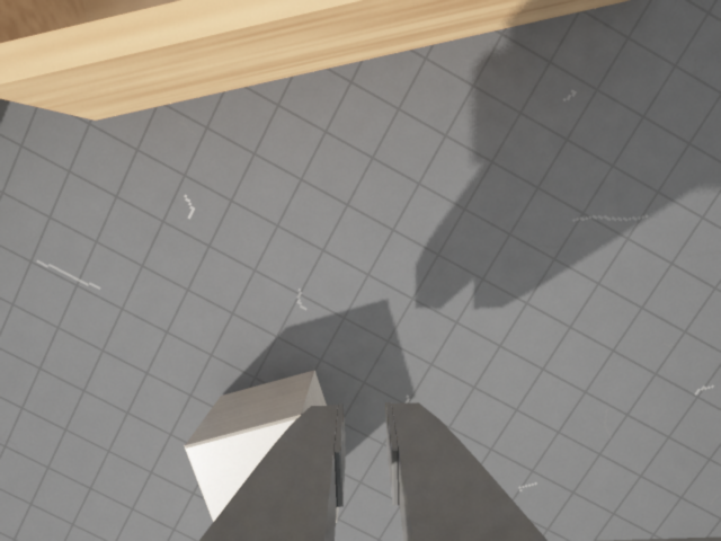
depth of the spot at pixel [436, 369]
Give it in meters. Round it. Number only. 0.15
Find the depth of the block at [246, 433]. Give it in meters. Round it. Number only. 0.12
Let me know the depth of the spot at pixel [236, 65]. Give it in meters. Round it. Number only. 0.12
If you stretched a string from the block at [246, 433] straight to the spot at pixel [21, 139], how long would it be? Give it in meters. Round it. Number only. 0.11
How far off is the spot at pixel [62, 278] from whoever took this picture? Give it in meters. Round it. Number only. 0.15
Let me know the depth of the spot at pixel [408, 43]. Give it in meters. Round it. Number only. 0.13
